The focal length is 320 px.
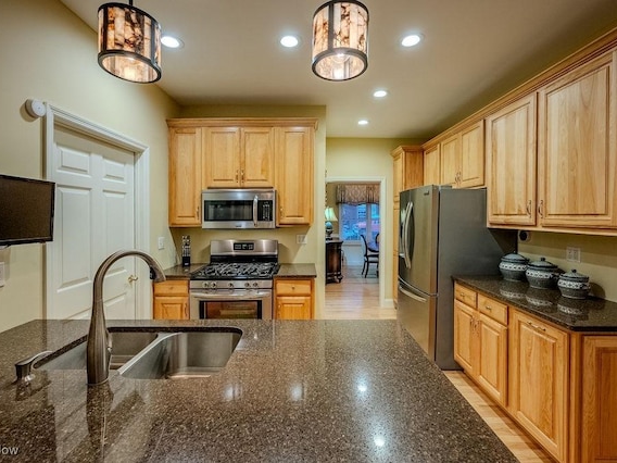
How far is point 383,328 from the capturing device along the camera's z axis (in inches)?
60.7

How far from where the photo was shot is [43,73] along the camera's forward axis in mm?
1738

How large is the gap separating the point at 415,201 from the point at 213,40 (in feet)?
7.56

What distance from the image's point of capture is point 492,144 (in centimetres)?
287

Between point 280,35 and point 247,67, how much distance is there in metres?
0.56

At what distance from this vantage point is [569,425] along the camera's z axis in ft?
5.53

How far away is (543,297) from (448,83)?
6.69ft

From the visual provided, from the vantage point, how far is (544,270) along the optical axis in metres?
2.45

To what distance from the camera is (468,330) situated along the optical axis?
106 inches

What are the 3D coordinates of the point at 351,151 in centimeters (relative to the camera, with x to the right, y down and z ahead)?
(66, -123, 495)

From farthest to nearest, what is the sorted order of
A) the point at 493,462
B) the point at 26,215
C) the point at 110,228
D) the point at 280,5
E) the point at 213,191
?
1. the point at 213,191
2. the point at 110,228
3. the point at 280,5
4. the point at 26,215
5. the point at 493,462

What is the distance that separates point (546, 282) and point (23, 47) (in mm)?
3585

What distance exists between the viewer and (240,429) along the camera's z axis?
0.77m

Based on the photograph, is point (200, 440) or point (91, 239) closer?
point (200, 440)

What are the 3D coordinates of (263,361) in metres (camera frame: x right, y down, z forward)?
(-0.16, 0.47, 1.16)

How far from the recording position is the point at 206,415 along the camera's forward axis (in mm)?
822

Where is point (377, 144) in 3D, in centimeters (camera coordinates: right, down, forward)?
(107, -135, 498)

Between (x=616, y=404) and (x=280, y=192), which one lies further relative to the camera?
(x=280, y=192)

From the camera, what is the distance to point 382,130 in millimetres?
4598

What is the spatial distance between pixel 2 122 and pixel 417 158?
4.30 metres

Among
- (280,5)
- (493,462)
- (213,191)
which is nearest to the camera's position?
(493,462)

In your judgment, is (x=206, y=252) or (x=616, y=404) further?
(x=206, y=252)

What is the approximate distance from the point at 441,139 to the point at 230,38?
8.81ft
